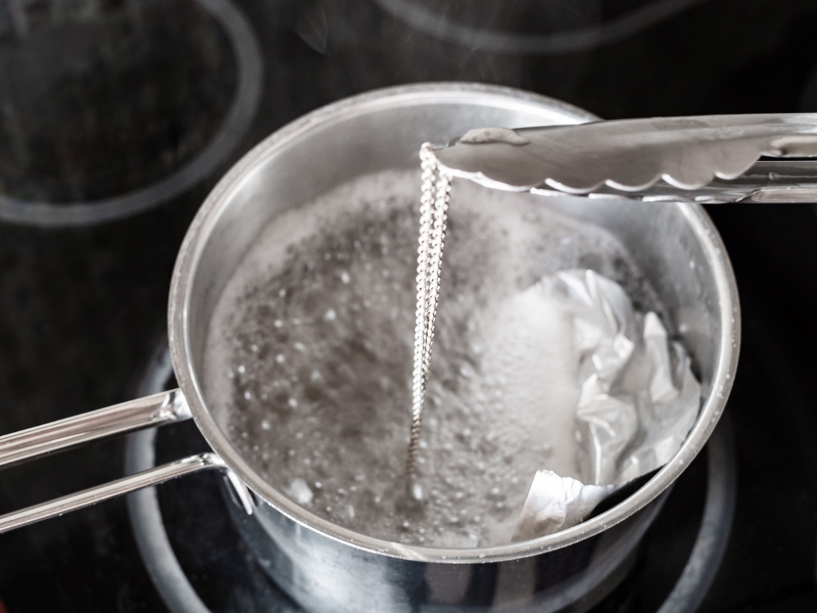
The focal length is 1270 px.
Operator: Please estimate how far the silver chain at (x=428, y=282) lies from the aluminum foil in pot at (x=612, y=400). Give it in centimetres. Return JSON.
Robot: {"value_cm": 7.5}
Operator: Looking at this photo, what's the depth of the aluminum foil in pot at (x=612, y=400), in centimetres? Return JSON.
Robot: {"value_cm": 38.4}
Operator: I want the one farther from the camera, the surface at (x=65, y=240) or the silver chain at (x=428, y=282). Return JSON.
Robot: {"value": "surface at (x=65, y=240)"}
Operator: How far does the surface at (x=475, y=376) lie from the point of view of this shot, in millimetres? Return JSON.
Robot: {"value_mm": 403}
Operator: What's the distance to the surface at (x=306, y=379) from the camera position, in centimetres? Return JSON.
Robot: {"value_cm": 39.6}
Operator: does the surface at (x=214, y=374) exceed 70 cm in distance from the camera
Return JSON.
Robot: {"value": false}
